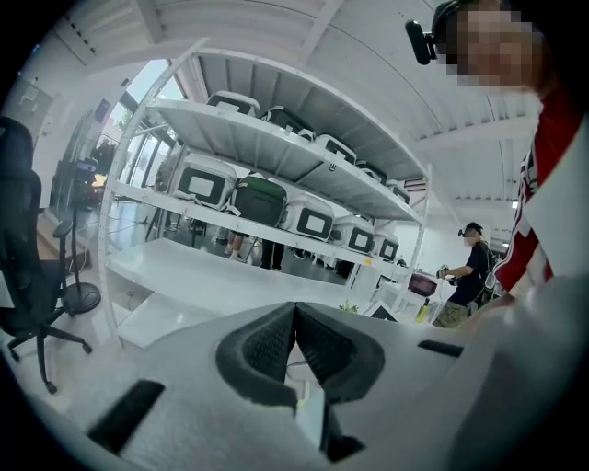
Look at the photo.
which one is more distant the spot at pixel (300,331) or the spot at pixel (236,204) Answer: the spot at pixel (236,204)
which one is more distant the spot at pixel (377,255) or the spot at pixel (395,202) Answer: the spot at pixel (377,255)
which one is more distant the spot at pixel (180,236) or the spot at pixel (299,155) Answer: the spot at pixel (180,236)
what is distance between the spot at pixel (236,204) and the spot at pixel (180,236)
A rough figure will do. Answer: 258 cm
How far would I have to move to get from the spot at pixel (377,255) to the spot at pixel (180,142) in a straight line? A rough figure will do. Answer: 177 cm
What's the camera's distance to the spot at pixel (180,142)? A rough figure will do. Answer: 78 cm
